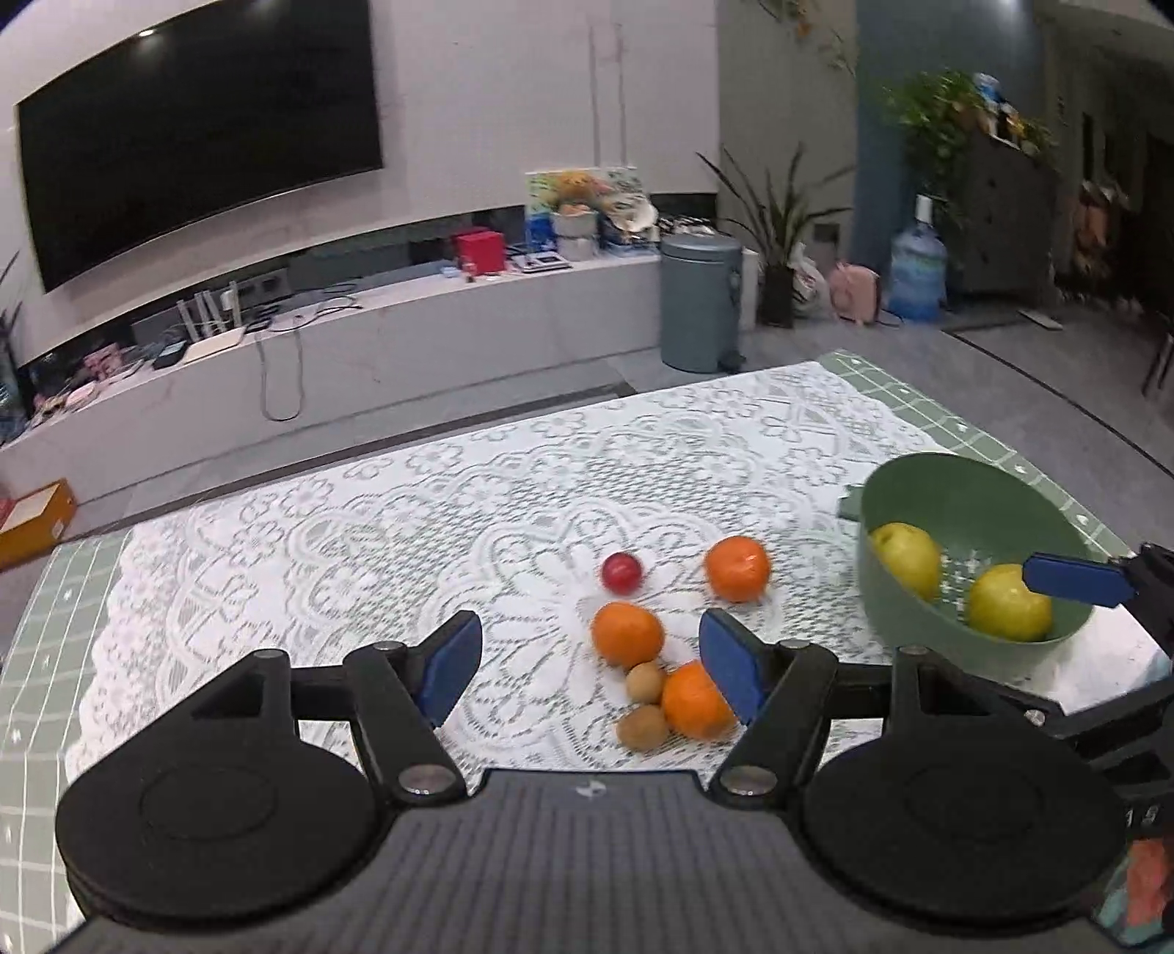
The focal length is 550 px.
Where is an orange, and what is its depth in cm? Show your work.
Pixel: (625, 634)
Edge pixels: (591, 624), (662, 647)
Apparent size = √((662 - 591)² + (647 - 624)²) = 75 px
Physical size ≈ 4.5 cm
Depth = focal length · physical size / apparent size = 550 · 4.5 / 75 = 33.0 cm
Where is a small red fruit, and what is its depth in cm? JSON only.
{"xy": [621, 574], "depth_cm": 38.0}
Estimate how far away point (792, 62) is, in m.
1.575
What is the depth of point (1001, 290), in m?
2.295
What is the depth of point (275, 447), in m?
1.445
